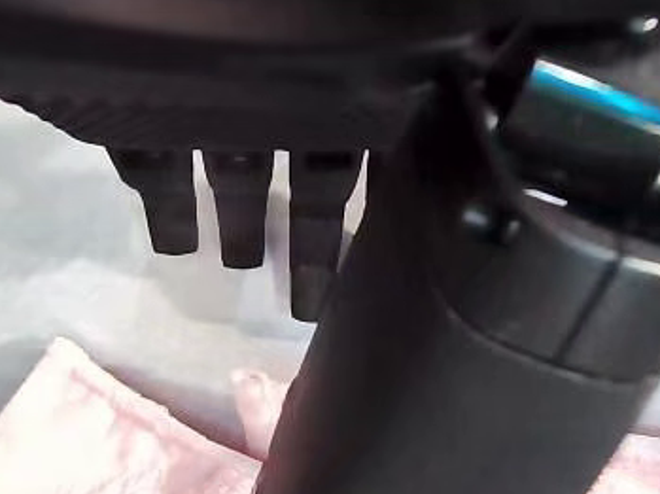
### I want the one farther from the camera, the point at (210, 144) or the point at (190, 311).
the point at (190, 311)

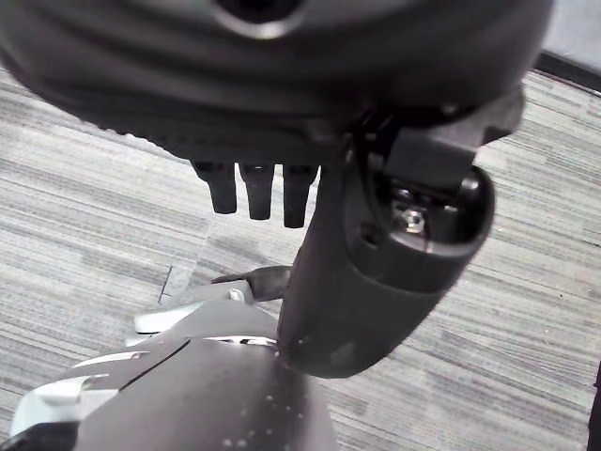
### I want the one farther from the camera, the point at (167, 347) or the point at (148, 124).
the point at (167, 347)

